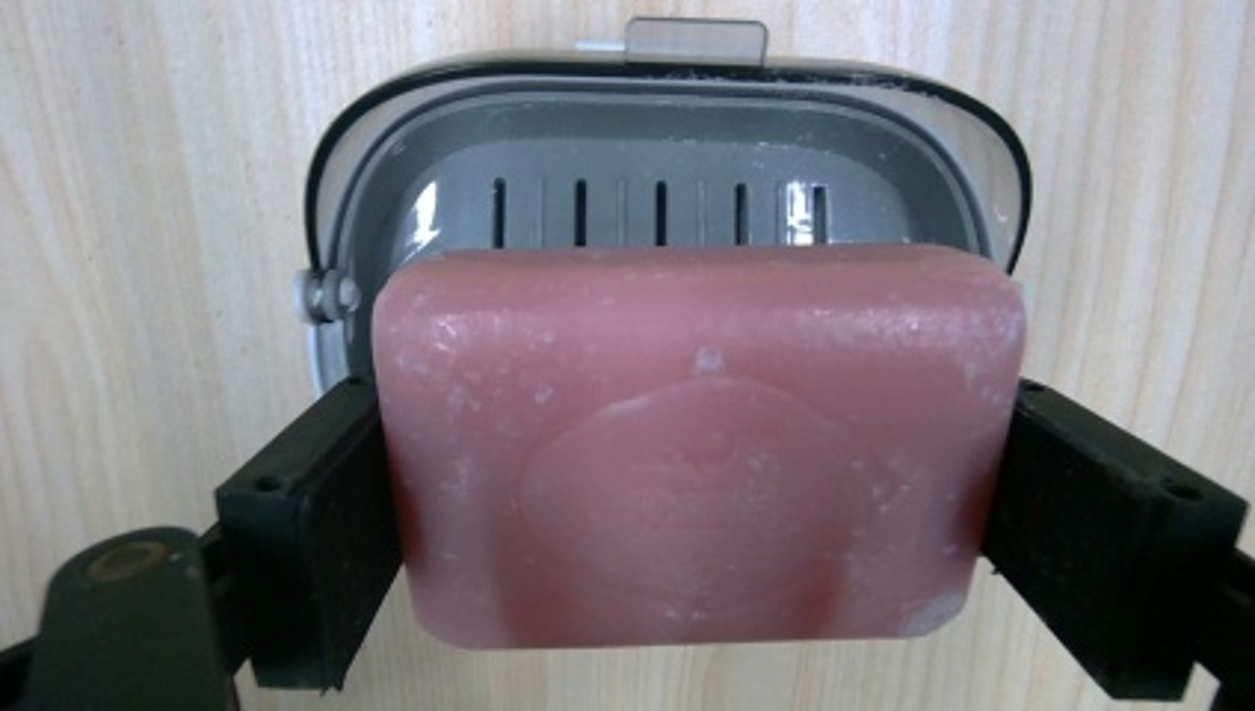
gripper opening for the pink soap bar: 5 centimetres
length (the pink soap bar): 7 centimetres
